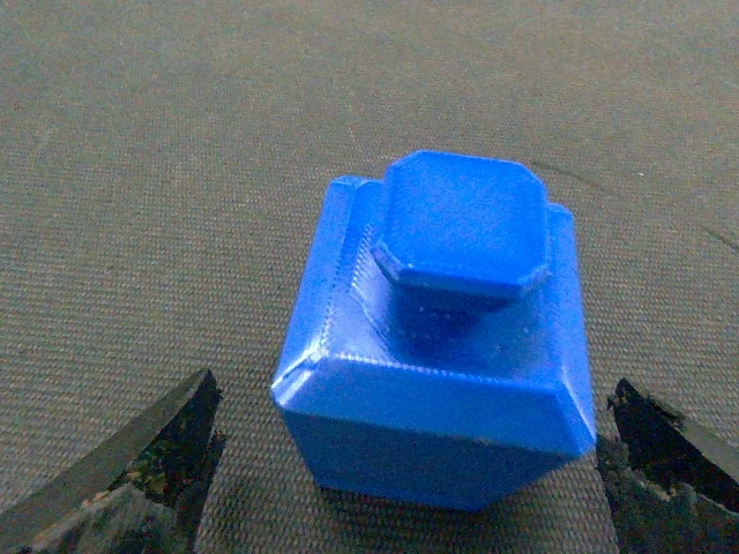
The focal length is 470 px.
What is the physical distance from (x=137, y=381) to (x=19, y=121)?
147 millimetres

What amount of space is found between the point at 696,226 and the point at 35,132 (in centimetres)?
26.6

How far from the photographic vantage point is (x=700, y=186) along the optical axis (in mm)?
192

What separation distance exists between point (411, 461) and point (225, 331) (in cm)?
8.2

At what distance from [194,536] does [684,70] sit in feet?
0.999

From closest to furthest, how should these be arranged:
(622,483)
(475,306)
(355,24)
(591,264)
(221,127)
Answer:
1. (475,306)
2. (622,483)
3. (591,264)
4. (221,127)
5. (355,24)

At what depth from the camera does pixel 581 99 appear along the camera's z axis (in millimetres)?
225

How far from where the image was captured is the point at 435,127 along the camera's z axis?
0.669 ft

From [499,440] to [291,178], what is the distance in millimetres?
141

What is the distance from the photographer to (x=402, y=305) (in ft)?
0.223

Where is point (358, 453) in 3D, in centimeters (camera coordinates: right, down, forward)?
(-0.4, 2.7, 7.6)

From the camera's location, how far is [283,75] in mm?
220

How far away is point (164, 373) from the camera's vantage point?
0.422 ft

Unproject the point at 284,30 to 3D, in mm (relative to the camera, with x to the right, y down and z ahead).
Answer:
(-51, -139, 250)

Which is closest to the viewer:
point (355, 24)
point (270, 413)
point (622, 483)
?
point (622, 483)

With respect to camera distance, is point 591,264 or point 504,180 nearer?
point 504,180

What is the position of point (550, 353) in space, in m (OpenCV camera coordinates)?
(0.024, 0.009, 0.066)

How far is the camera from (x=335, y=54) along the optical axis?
0.767ft

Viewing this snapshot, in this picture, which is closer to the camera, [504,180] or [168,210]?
[504,180]

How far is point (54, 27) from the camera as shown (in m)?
0.237

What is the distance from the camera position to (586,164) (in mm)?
193

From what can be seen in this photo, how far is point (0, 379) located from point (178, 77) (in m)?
0.155

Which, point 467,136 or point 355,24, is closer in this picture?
point 467,136
